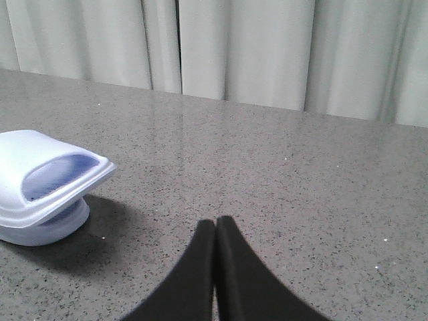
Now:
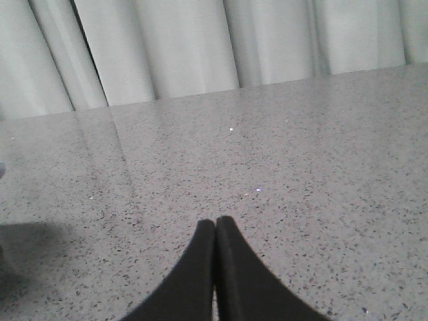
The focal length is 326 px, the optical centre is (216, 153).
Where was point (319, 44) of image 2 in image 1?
[392, 91]
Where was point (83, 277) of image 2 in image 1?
[150, 265]
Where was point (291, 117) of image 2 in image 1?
[343, 163]
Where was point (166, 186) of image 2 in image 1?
[221, 201]
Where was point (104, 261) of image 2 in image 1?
[166, 255]
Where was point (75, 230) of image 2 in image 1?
[147, 219]
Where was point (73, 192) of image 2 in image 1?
[147, 182]
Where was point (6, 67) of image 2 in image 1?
[105, 36]
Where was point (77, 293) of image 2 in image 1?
[145, 276]
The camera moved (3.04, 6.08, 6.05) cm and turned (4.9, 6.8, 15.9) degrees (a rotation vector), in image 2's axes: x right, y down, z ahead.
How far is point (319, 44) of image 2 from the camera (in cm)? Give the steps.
Same point in image 1: (392, 91)
Lens distortion: small
Without the rotation = (392, 91) rotated by (-4.9, -6.8, -15.9) degrees = (325, 84)
Parallax in y = 84 - 44 = 40 px
Pixels from centre = 84 - 153 = -69 px
Depth = (focal length * move down - pixels from centre * move ahead) / parallax = (326 * 6.08 - (-69) * 6.05) / 40 = (1982.08 - (-417.45)) / 40 = 2399.53 / 40 = 60.0 cm
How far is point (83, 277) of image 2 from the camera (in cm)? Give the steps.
Same point in image 1: (150, 265)
Lens distortion: small
Without the rotation = (150, 265) rotated by (-4.9, -6.8, -15.9) degrees = (146, 321)
Parallax in x = 146 - 83 = 63 px
Pixels from centre = 146 - 216 = -70 px
Depth = (focal length * move right - pixels from centre * move ahead) / parallax = (326 * 3.04 - (-70) * 6.05) / 63 = (991.04 - (-423.5)) / 63 = 1414.54 / 63 = 22.5 cm
